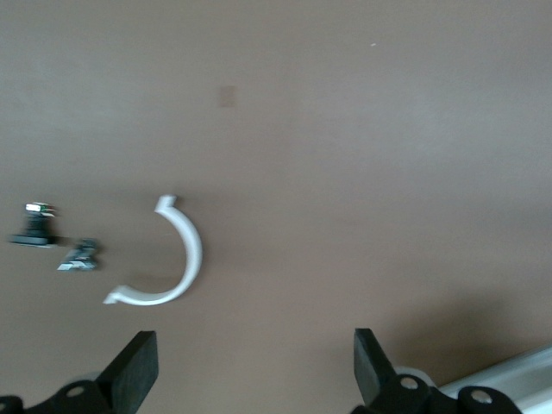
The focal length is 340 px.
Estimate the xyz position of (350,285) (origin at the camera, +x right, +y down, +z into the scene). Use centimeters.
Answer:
(11.2, 11.6, 52.2)

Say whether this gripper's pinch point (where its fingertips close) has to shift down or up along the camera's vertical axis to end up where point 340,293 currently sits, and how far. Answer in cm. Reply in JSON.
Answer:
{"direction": "down", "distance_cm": 6.8}

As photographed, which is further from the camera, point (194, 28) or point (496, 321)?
point (496, 321)

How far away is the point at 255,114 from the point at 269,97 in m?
0.03

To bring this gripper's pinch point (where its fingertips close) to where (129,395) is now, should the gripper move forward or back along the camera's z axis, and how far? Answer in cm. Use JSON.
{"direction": "back", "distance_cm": 4.0}

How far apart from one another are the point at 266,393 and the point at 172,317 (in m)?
0.20

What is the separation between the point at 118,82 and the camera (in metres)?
0.47

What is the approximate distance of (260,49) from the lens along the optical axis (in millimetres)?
461

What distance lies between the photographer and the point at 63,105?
0.48 meters

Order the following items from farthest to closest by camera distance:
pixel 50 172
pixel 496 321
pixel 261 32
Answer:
1. pixel 496 321
2. pixel 50 172
3. pixel 261 32

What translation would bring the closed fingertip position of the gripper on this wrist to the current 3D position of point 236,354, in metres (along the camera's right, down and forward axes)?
(-0.058, 0.172, 0.381)

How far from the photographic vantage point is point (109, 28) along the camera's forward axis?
45.9 centimetres

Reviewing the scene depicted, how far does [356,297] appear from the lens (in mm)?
525

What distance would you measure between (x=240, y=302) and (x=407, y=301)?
10.40 inches

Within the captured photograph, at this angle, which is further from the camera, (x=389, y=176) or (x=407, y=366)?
(x=407, y=366)

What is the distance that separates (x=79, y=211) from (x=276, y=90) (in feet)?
1.14

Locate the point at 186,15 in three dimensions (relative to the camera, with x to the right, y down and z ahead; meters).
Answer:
(-0.126, -0.268, 0.454)

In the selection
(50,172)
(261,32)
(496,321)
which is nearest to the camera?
(261,32)

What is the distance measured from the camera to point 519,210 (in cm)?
49.6

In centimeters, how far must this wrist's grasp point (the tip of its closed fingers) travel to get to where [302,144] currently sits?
35.9

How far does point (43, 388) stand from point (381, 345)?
1.870ft

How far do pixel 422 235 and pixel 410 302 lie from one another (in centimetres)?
11.0

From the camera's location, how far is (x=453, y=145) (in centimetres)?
48.1

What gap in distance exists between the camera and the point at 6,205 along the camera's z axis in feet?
1.66

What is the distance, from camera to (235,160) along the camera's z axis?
1.605 feet

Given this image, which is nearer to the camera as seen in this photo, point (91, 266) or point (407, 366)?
point (91, 266)

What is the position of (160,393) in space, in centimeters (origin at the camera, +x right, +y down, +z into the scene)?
(-19.9, 30.9, 56.0)
